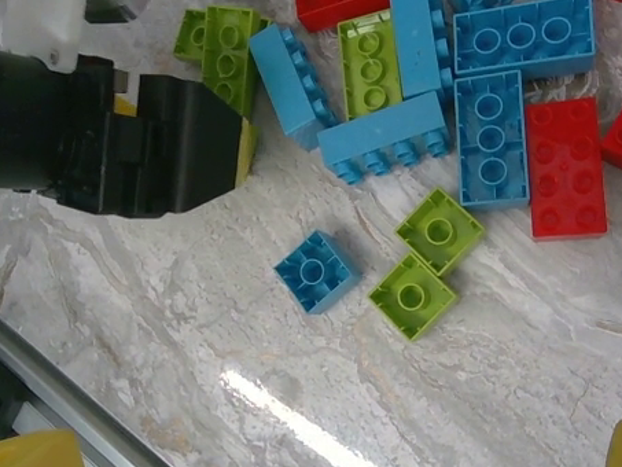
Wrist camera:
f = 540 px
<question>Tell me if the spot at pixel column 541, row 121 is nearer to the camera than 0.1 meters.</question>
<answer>No</answer>
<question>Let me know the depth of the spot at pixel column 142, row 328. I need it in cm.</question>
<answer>Roughly 34 centimeters</answer>
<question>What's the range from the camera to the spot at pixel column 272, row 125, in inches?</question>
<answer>Roughly 13 inches</answer>
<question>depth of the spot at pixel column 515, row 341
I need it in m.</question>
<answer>Roughly 0.26 meters</answer>
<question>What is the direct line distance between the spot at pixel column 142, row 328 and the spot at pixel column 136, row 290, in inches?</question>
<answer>Roughly 1 inch</answer>
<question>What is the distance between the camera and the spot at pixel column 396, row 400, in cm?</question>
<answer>Roughly 27 centimeters</answer>
